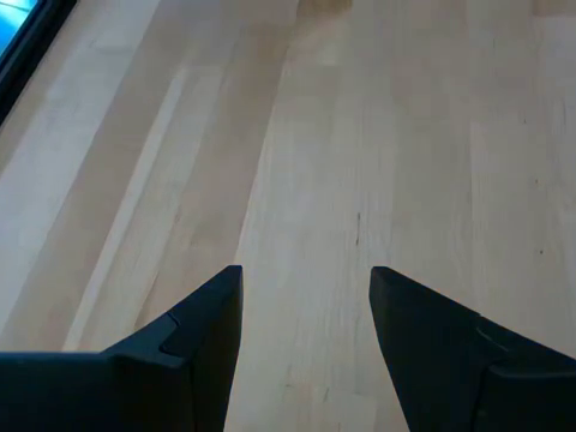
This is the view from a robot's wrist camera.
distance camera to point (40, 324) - 236 mm
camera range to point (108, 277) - 247 mm
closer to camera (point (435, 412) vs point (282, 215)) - Point (435, 412)
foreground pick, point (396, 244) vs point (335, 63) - Point (396, 244)
